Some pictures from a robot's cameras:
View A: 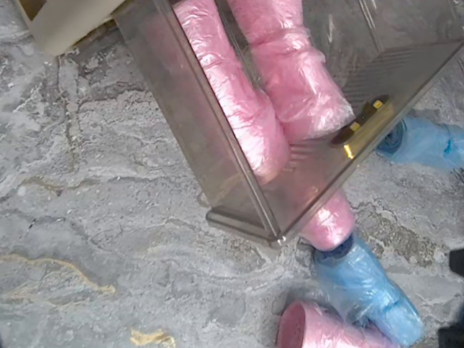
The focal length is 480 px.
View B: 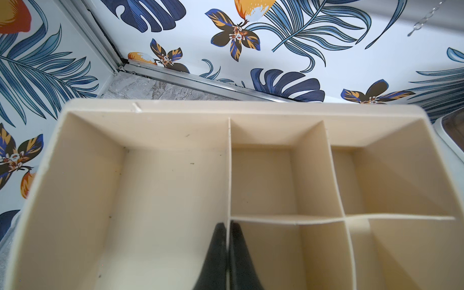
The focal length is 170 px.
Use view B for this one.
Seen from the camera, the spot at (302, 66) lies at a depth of 373 mm.
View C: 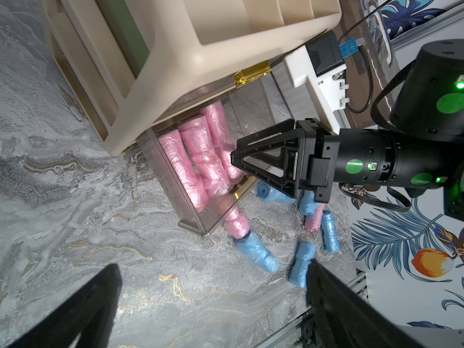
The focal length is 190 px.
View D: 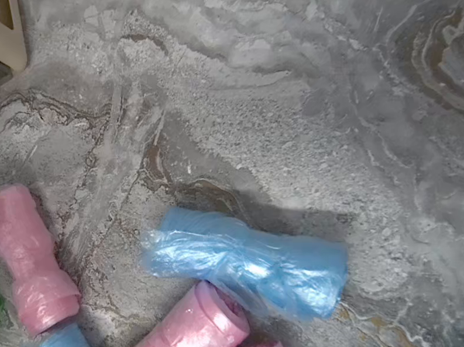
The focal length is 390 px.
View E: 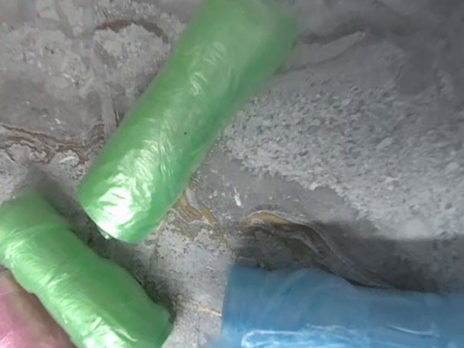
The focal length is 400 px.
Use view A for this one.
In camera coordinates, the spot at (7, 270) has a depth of 296 mm.
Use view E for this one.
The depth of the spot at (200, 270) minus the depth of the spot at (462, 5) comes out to 26 mm.
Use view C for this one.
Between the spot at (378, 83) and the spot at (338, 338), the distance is 506 mm.
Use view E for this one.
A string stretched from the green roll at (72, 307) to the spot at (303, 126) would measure 125 mm.
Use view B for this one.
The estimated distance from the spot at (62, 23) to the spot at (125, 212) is 446 mm.
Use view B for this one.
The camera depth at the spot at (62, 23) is 338 mm.
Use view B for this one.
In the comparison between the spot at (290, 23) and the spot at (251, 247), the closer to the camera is the spot at (251, 247).
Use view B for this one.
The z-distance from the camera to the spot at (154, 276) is 122 mm.
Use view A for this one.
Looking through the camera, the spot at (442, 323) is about 492 mm away.
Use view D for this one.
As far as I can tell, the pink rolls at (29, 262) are 243 mm from the camera.
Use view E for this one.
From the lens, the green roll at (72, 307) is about 172 mm away.
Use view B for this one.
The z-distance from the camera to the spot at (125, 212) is 135 mm.
